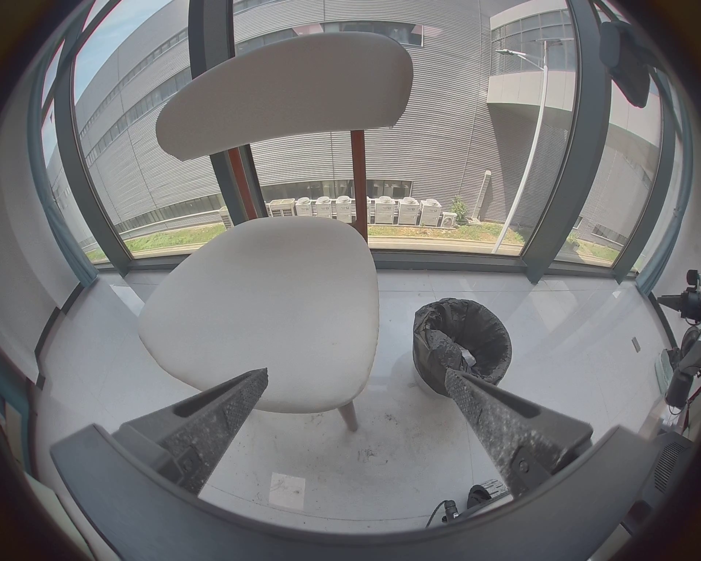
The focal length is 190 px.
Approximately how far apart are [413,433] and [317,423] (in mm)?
275

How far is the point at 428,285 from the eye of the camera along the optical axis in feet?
2.757

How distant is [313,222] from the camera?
379 mm

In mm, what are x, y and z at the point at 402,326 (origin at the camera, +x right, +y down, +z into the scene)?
(198, 174, 695)

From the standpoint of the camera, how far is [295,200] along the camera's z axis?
0.792m

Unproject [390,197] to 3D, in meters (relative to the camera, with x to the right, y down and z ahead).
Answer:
(0.176, -0.355, 0.766)

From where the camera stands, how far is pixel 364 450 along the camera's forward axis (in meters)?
0.404

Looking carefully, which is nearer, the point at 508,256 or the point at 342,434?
the point at 342,434

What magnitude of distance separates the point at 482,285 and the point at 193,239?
158.3 centimetres

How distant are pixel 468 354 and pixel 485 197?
2.298 feet

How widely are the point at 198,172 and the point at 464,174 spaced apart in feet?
3.751

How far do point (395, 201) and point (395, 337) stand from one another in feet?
1.837

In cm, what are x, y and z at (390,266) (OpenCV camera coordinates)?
(19.7, -7.0, 91.6)

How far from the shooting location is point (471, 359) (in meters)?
0.454

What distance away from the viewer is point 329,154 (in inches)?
25.62

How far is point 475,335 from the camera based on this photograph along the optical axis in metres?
0.466

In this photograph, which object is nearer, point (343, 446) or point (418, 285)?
point (343, 446)

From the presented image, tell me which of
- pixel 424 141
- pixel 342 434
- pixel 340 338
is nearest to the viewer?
pixel 340 338

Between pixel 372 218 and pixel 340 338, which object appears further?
pixel 372 218

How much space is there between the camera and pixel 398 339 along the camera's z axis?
2.157ft

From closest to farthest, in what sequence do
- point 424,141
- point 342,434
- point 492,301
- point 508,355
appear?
point 508,355 → point 342,434 → point 424,141 → point 492,301

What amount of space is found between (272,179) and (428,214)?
708 mm

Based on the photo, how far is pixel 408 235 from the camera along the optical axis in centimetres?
89.5
